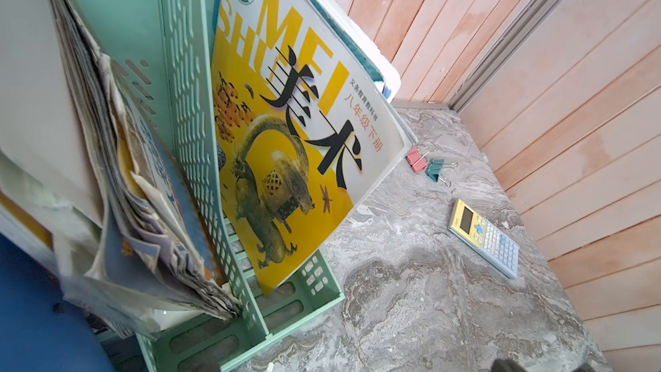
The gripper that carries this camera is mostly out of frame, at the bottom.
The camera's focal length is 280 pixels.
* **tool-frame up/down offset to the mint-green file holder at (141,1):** 124 mm up
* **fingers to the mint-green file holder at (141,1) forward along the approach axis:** 202 mm
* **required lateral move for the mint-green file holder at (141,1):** Left
